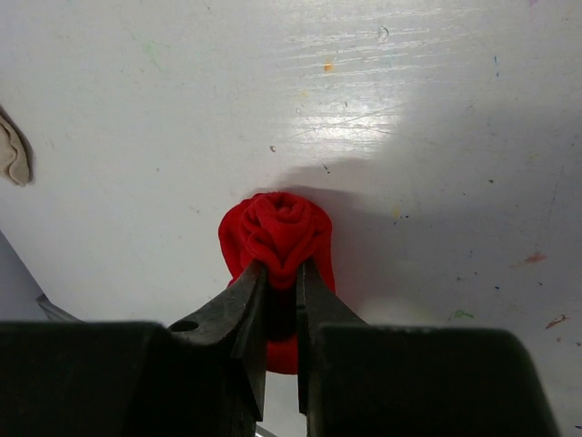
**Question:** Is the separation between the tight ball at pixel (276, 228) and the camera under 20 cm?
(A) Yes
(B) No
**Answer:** (A) Yes

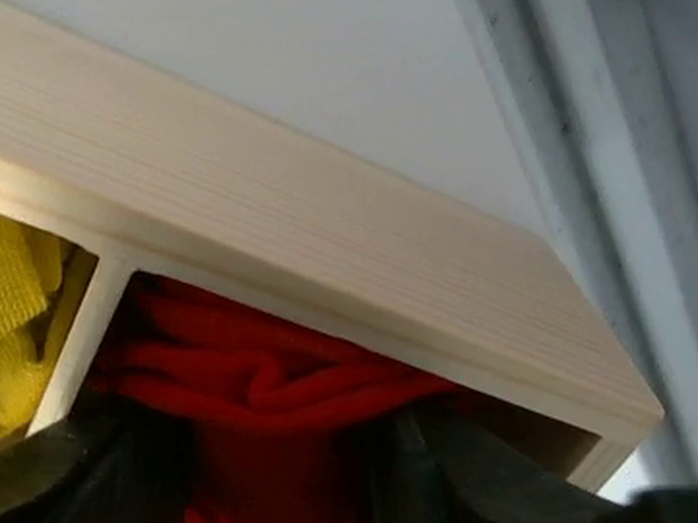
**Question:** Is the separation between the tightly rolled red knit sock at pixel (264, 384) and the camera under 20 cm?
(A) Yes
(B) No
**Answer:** (A) Yes

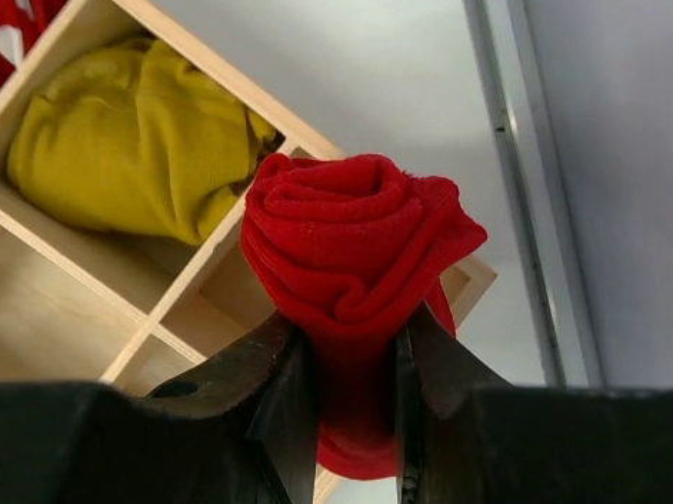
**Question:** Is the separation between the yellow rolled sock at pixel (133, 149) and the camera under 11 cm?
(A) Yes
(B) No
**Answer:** (B) No

